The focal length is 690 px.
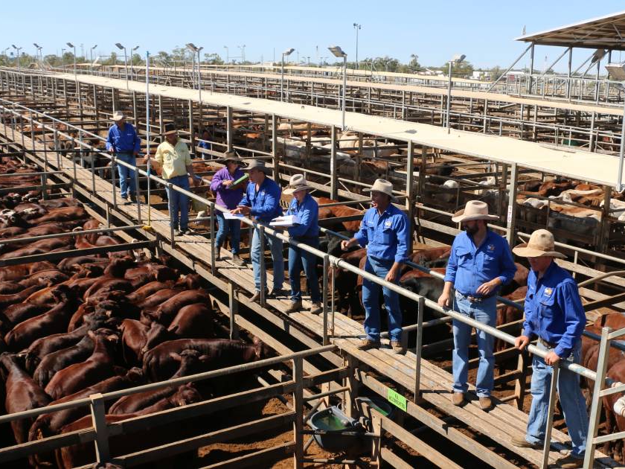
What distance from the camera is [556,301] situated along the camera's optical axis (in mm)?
4961

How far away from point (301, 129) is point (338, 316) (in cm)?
1594

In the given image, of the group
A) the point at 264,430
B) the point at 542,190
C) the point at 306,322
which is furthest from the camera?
the point at 542,190

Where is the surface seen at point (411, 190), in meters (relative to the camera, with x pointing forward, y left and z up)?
(13.21, -1.89, 0.85)

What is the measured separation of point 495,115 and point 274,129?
15.6 m

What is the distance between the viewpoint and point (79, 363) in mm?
7831

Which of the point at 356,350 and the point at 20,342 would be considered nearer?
the point at 356,350

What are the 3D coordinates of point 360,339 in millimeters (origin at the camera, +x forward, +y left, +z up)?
(7559, -526, -1143)

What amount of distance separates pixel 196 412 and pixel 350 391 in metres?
1.83

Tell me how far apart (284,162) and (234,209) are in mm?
10075

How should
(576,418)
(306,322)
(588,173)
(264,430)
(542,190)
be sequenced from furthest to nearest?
(542,190) → (588,173) → (306,322) → (264,430) → (576,418)

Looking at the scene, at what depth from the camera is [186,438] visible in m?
6.97

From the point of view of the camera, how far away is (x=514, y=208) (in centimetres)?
1070

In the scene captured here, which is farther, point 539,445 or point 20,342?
point 20,342

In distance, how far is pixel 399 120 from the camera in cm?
1730

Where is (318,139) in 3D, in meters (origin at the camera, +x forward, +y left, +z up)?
(19.98, -0.17, 2.73)

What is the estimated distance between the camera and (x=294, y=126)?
26.7 metres

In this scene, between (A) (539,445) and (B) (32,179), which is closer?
(A) (539,445)

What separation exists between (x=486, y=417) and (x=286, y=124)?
2132 cm

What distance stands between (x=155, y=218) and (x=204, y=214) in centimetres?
146

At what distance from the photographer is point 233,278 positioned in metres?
9.68

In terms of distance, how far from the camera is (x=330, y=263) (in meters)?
7.50

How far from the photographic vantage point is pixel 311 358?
9.31 m
